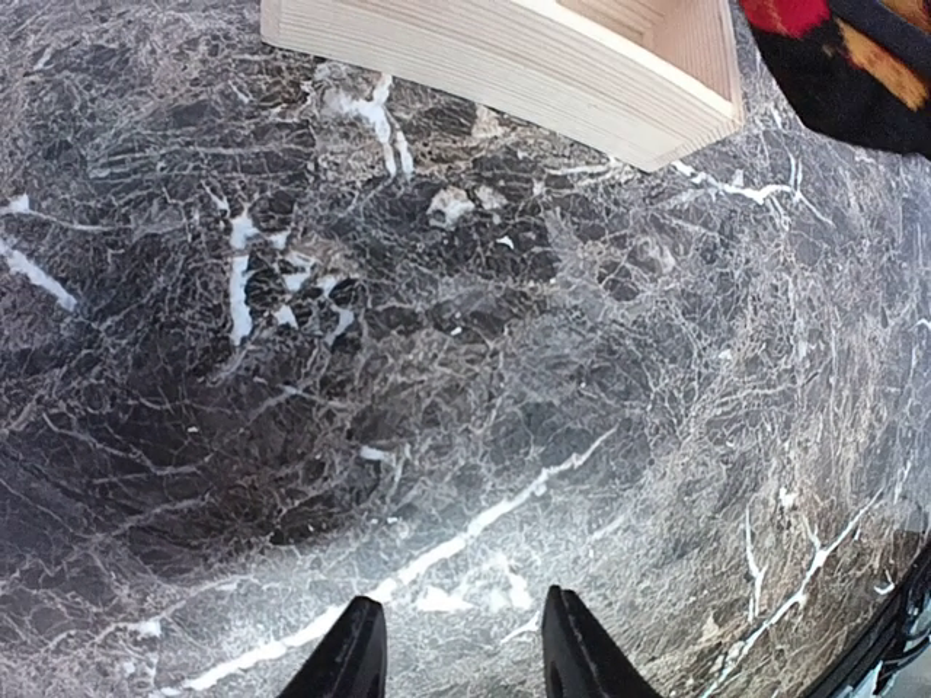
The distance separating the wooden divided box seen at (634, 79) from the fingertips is 0.154 meters.
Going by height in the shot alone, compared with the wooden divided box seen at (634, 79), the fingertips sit lower.
